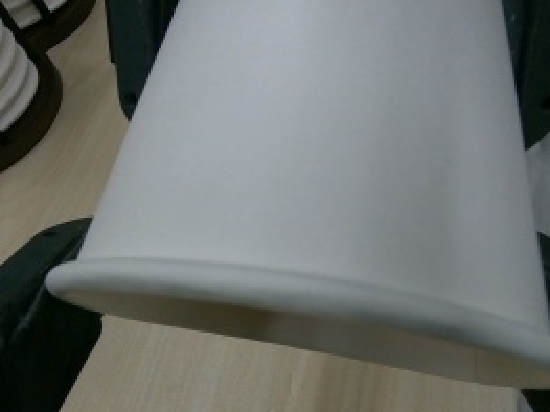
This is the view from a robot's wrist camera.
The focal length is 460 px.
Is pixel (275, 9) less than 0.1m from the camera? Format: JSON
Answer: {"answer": true}
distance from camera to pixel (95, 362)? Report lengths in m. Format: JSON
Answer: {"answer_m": 0.191}
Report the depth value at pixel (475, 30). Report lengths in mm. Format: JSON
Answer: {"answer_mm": 72}
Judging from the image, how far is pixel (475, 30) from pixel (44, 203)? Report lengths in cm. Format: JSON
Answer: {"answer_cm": 22.3}
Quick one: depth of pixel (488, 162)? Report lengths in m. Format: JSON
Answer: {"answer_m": 0.063}
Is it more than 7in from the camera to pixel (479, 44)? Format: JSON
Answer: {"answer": false}
